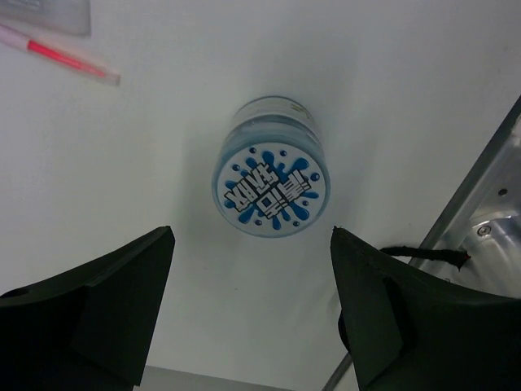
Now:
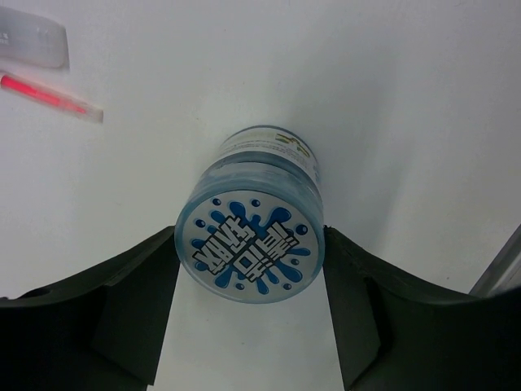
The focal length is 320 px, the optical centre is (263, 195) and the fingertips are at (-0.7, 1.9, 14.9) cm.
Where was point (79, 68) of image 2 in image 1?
[100, 36]
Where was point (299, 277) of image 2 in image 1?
[306, 216]
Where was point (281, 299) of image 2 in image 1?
[289, 234]
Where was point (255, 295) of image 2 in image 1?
[269, 230]
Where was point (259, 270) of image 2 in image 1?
[276, 209]
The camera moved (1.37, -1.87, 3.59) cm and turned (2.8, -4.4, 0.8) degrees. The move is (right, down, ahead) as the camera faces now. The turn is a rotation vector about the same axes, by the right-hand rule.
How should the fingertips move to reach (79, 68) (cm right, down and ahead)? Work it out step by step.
Match in image 1: (100, 36)
Lens distortion: small
Corrected for the turn = (100, 36) rotated by (-2.8, 4.4, -0.8) degrees = (131, 62)
Parallax in x = 131 - 79 = 52 px
Pixels from centre = 131 - 263 = -132 px
Depth = (focal length * move right - pixels from centre * move ahead) / parallax = (320 * 1.37 - (-132) * 3.59) / 52 = (438.4 - (-473.88)) / 52 = 912.28 / 52 = 17.5 cm
Right of the camera = (x - centre x) * depth / focal length = (79 - 263) * 17.5 / 320 = -10.1 cm
Down from the camera = (y - centre y) * depth / focal length = (68 - 195) * 17.5 / 320 = -6.9 cm
From the fingertips = (right, down, depth) - fingertips = (-10.1, -6.9, 17.5) - (-0.7, 1.9, 14.9) = (-9.4, -8.8, 2.6) cm
Between the fingers? no
